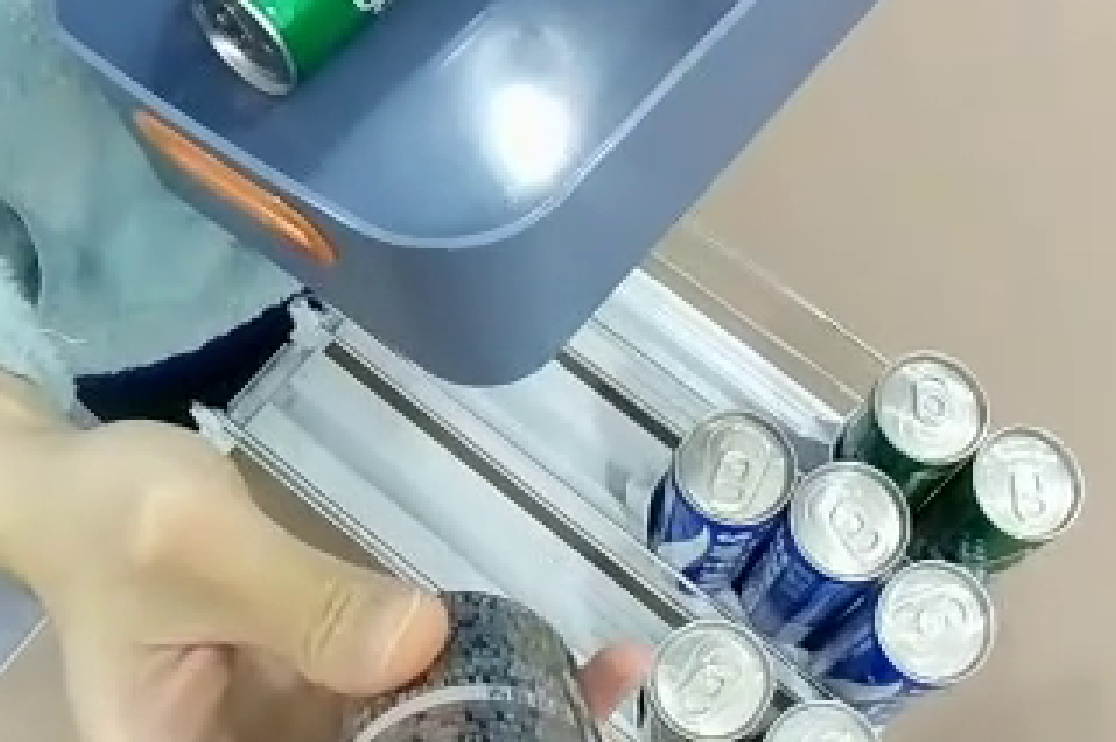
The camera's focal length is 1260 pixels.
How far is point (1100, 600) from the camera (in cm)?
62.9
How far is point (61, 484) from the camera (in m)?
0.263
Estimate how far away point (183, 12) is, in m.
0.416
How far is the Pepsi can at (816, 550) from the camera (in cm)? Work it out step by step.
Actual size ≈ 4.7 cm
Endpoints: (777, 525), (872, 585)
Size in pixels = √((872 - 777)² + (585 - 525)²) = 112 px
Distance from the camera = focal length × actual size / size in pixels = 1260 × 4.7 / 112 = 52.9 cm
